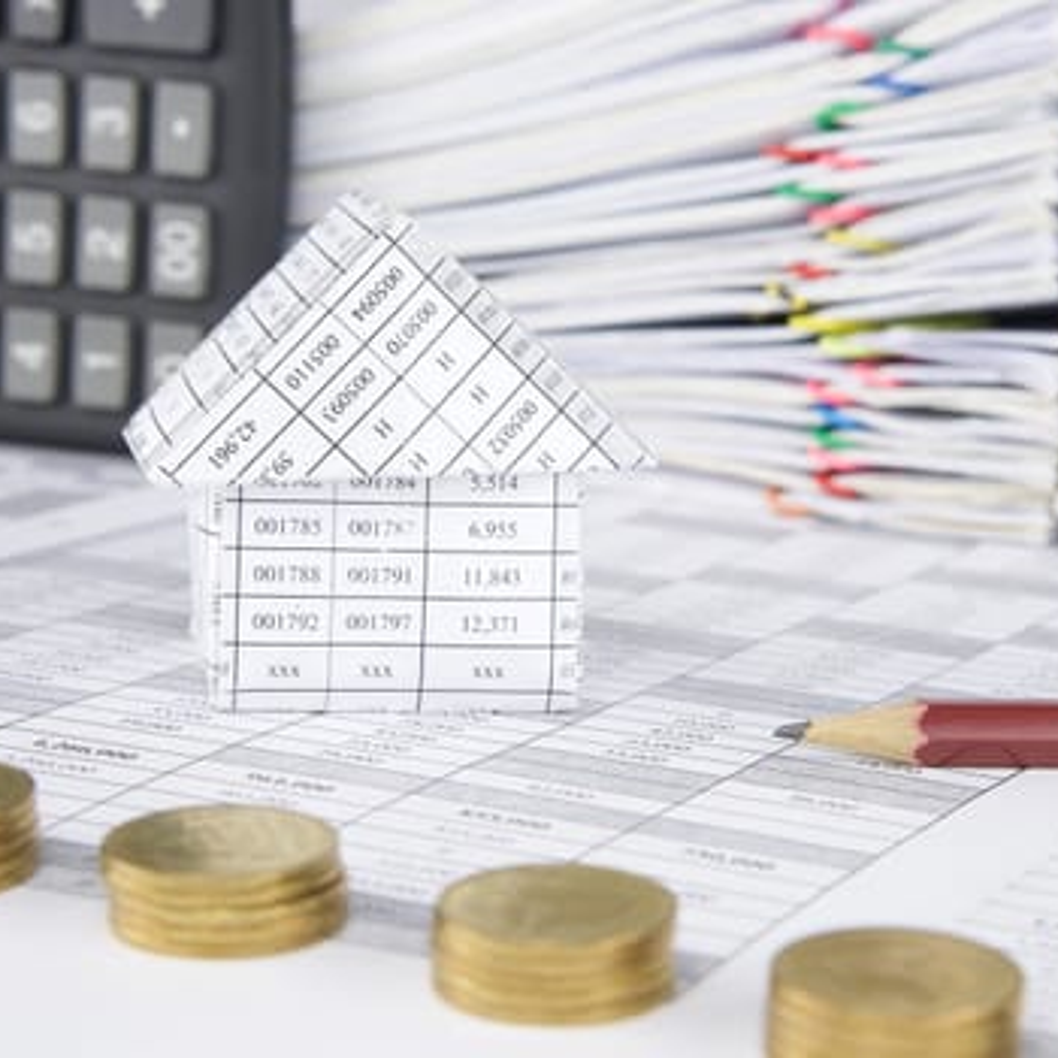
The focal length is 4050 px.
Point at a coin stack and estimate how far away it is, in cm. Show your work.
Position in the image: (554, 944)
Edge pixels: (433, 944), (672, 941)
Size in pixels = √((672 − 433)² + (944 − 941)²) = 239 px
Real size ≈ 2.1 cm
Distance from the camera = focal length × real size / size in pixels = 4050 × 2.1 / 239 = 35.6 cm
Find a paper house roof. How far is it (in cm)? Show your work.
Position in the image: (373, 376)
Edge pixels: (173, 376), (639, 442)
Size in pixels = √((639 − 173)² + (442 − 376)²) = 471 px
Real size ≈ 5.1 cm
Distance from the camera = focal length × real size / size in pixels = 4050 × 5.1 / 471 = 43.9 cm
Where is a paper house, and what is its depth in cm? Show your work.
Position in the image: (379, 482)
Edge pixels: (300, 240), (451, 705)
Size in pixels = √((451 − 300)² + (705 − 240)²) = 489 px
Real size ≈ 5.4 cm
Distance from the camera = focal length × real size / size in pixels = 4050 × 5.4 / 489 = 44.7 cm
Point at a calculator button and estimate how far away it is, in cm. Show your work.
Position in the image: (182, 128)
Edge pixels: (179, 173), (182, 83)
Size in pixels = √((182 − 179)² + (173 − 83)²) = 90 px
Real size ≈ 1.3 cm
Distance from the camera = focal length × real size / size in pixels = 4050 × 1.3 / 90 = 58.5 cm
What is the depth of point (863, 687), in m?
0.463
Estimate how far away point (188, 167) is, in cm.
58.1
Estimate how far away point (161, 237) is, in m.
0.583
